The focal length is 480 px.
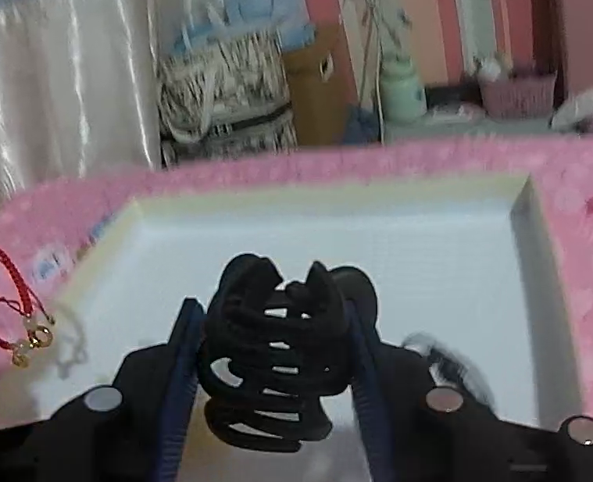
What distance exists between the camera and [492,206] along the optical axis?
1.082 feet

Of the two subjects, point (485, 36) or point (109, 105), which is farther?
point (485, 36)

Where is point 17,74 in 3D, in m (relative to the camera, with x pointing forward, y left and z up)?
(0.550, 0.382, 0.219)

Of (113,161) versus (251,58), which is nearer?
(113,161)

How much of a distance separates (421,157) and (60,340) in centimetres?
32.7

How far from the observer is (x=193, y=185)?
0.46 meters

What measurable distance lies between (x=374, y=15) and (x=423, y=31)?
0.413ft

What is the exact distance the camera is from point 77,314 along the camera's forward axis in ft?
1.10

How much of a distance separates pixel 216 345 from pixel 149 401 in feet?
0.10

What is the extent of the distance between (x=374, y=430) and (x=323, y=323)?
34 millimetres

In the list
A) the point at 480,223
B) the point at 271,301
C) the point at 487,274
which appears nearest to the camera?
the point at 271,301

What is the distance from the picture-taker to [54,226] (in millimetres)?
461

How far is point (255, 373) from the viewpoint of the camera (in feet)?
0.35

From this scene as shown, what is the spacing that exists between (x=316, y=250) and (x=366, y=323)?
0.24 m

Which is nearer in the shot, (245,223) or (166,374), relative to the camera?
(166,374)

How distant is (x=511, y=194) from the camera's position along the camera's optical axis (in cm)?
32.1

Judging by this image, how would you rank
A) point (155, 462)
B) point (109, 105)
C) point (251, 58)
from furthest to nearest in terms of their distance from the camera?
1. point (251, 58)
2. point (109, 105)
3. point (155, 462)

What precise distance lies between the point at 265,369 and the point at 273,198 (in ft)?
0.89

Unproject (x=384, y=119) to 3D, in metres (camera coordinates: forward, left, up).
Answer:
(1.170, -0.224, 0.300)

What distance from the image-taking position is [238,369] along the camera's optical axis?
0.11 meters

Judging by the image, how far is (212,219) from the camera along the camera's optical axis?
396 mm

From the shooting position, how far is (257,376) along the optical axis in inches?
4.21

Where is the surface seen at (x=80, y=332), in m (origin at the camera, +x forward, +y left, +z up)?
(0.332, 0.160, -0.072)
